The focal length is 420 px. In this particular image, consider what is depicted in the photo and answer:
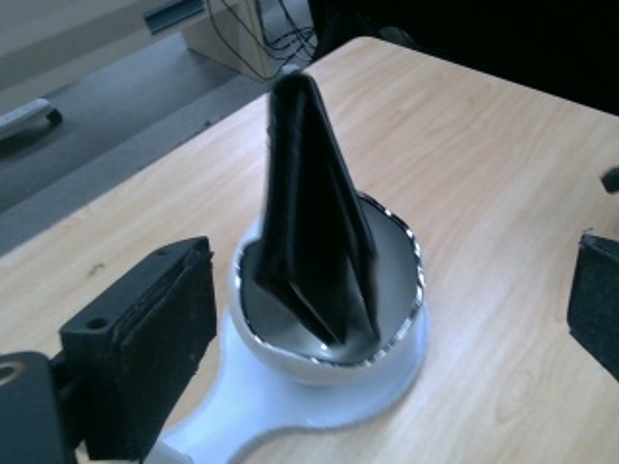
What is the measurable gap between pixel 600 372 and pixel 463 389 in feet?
0.34

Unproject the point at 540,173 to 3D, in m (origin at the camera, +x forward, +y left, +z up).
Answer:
(0.424, -0.245, 0.063)

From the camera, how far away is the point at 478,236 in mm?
385

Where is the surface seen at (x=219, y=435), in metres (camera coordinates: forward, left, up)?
(0.296, 0.062, -0.142)

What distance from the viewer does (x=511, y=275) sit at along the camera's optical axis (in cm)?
35.3

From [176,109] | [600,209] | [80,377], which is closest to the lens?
[80,377]

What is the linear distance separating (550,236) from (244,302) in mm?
286

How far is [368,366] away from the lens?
0.26 metres

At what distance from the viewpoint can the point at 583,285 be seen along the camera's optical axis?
0.276 feet

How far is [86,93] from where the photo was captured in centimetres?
179.8

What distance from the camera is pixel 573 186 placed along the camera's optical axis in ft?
1.33

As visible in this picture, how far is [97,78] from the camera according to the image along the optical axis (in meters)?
1.86

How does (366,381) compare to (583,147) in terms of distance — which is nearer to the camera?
(366,381)

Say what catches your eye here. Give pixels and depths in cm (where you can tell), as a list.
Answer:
- black folded wallet (310, 211)
- shiny-rimmed white bowl (401, 290): 30.3 cm

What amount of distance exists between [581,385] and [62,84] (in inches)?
53.87

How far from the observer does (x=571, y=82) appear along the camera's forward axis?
0.83m

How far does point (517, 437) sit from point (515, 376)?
1.72 inches

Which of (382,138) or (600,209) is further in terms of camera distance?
(382,138)
